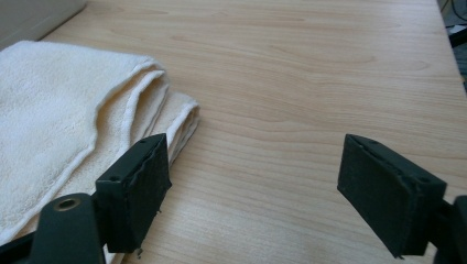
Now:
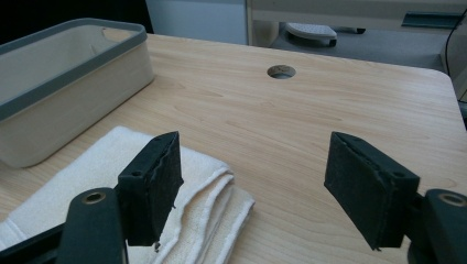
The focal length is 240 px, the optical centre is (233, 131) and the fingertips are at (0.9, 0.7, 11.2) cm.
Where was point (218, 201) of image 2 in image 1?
[148, 103]
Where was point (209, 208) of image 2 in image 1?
[133, 107]
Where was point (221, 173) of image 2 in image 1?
[146, 67]
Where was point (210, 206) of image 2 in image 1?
[134, 104]
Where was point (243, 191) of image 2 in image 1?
[183, 95]
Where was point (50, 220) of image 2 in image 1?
out of view
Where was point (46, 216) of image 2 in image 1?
out of view
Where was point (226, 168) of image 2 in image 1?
[153, 62]
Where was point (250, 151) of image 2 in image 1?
[199, 62]
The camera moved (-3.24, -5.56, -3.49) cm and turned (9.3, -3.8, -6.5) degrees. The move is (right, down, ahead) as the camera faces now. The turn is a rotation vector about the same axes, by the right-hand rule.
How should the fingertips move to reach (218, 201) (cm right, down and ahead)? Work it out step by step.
Same point in image 1: (148, 103)
Lens distortion: small
Without the rotation = (148, 103) rotated by (-9.3, 3.8, 6.5) degrees = (168, 134)
Shift in y = 134 - 201 = -67 px
Pixels from centre = 134 - 131 = 3 px
Depth = (focal length * move down - pixels from centre * move ahead) / shift = (240 * (-5.56) - 3 * (-3.49)) / (-67) = (-1334.4 - (-10.47)) / (-67) = -1323.93 / (-67) = 19.8 cm
Right of the camera = (x - centre x) * depth / focal length = (218 - 233) * 19.8 / 240 = -1.2 cm
Down from the camera = (y - centre y) * depth / focal length = (201 - 131) * 19.8 / 240 = 5.8 cm
Offset = (right, down, depth) - fingertips = (-1.2, 5.8, 19.8) - (0.9, 0.7, 11.2) = (-2.1, 5.1, 8.6) cm
Between the fingers? no
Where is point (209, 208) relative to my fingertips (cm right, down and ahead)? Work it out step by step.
Same point in image 1: (133, 107)
Lens distortion: small
Without the rotation = (133, 107) rotated by (-9.3, 3.8, 6.5) degrees = (153, 136)
Shift in y = 136 - 208 = -72 px
Pixels from centre = 136 - 131 = 5 px
Depth = (focal length * move down - pixels from centre * move ahead) / shift = (240 * (-5.56) - 5 * (-3.49)) / (-72) = (-1334.4 - (-17.45)) / (-72) = -1316.95 / (-72) = 18.3 cm
Right of the camera = (x - centre x) * depth / focal length = (209 - 233) * 18.3 / 240 = -1.8 cm
Down from the camera = (y - centre y) * depth / focal length = (208 - 131) * 18.3 / 240 = 5.9 cm
Offset = (right, down, depth) - fingertips = (-1.8, 5.9, 18.3) - (0.9, 0.7, 11.2) = (-2.7, 5.2, 7.1) cm
Between the fingers? no
